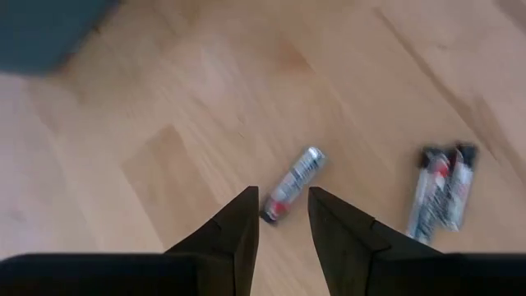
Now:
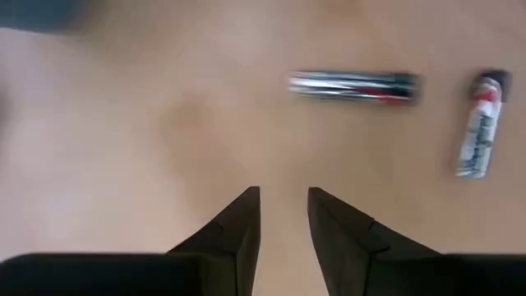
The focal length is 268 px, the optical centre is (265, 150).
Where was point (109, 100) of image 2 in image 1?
[105, 132]
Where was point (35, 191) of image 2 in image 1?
[18, 221]
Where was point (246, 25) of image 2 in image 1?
[232, 73]
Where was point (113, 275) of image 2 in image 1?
on the gripper
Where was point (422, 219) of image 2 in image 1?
hidden
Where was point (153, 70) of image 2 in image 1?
[149, 107]
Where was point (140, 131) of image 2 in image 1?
[134, 159]
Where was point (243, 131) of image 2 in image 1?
[229, 159]
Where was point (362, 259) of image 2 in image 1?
on the gripper
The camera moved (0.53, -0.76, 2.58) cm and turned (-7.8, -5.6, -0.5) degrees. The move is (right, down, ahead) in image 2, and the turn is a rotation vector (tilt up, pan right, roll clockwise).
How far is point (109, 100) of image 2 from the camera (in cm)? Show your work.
Match in image 1: (105, 132)
Lens distortion: small
Corrected for the turn = (105, 132) rotated by (7.8, 5.6, 0.5) degrees = (136, 95)
Disparity in x = 136 - 109 = 27 px
Pixels from centre = 136 - 265 = -129 px
Depth = (focal length × move right - pixels from centre × move ahead) / disparity = (268 × 0.53 - (-129) × 2.58) / 27 = (142.04 - (-332.82)) / 27 = 474.86 / 27 = 17.6 cm
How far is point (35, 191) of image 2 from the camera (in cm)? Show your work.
Match in image 1: (18, 221)
Lens distortion: small
Corrected for the turn = (18, 221) rotated by (7.8, 5.6, 0.5) degrees = (67, 177)
Disparity in x = 67 - 35 = 32 px
Pixels from centre = 67 - 265 = -198 px
Depth = (focal length × move right - pixels from centre × move ahead) / disparity = (268 × 0.53 - (-198) × 2.58) / 32 = (142.04 - (-510.84)) / 32 = 652.88 / 32 = 20.4 cm
